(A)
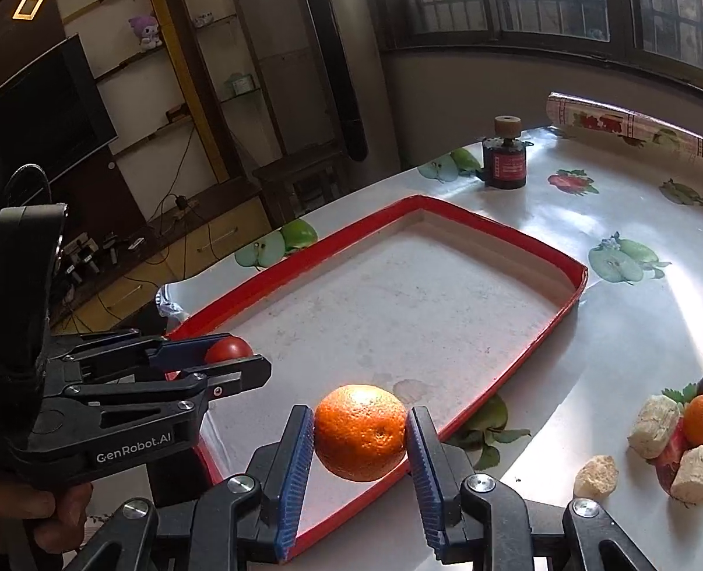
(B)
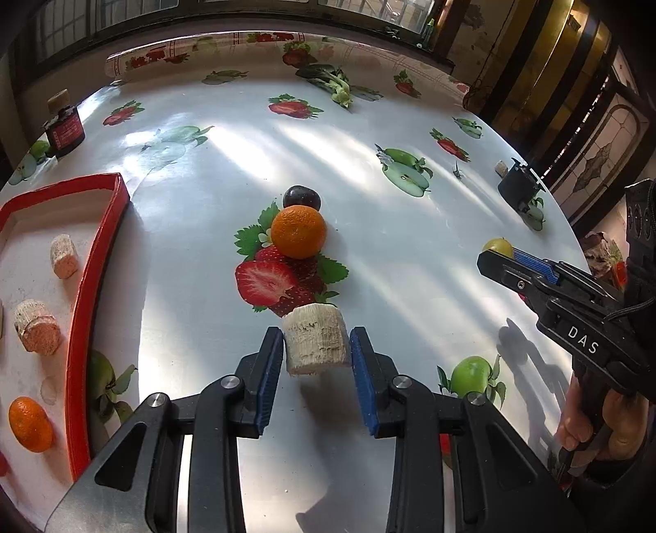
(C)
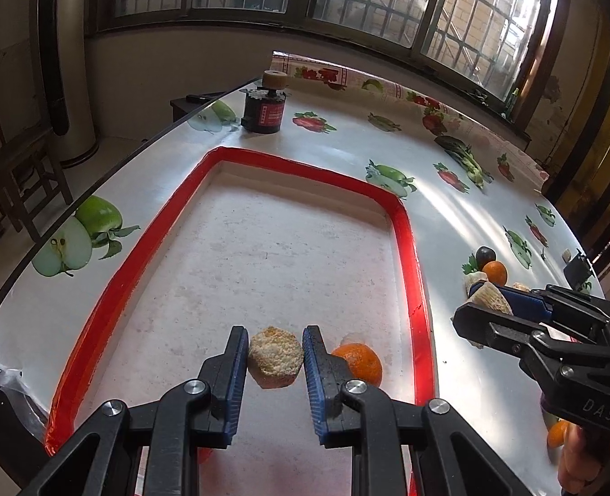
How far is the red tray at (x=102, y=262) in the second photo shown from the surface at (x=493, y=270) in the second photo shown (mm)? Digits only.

266

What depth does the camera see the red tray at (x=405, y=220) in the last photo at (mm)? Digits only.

264

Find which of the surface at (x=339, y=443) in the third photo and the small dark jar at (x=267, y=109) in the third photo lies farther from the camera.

small dark jar at (x=267, y=109) in the third photo

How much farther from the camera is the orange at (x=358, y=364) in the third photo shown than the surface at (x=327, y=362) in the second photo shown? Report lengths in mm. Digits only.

42

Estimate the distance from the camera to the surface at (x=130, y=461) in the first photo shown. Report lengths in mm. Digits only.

108

